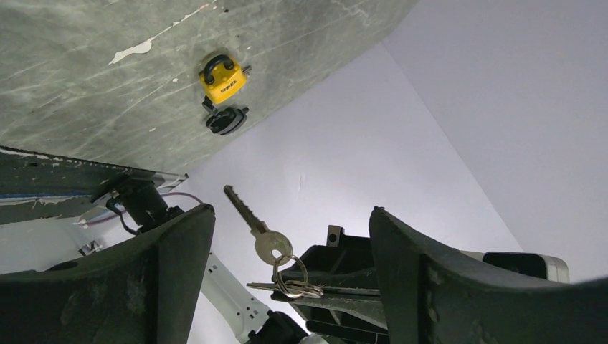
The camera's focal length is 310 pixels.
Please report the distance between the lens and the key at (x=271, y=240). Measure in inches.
~5.7 inches
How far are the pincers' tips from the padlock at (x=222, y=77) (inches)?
~9.3 inches
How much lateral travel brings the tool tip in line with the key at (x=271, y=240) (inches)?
Left 0.3 inches
